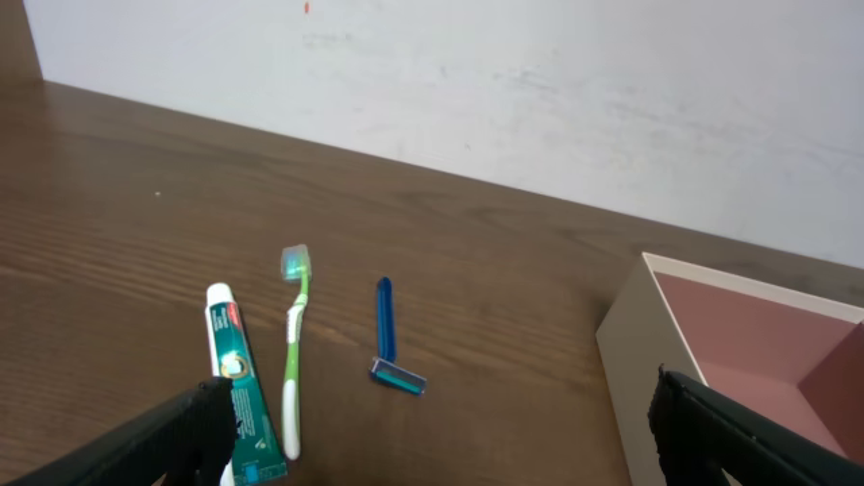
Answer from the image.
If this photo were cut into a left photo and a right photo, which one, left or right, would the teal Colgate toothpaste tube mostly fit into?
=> left
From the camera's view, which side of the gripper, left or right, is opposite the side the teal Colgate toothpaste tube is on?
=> right
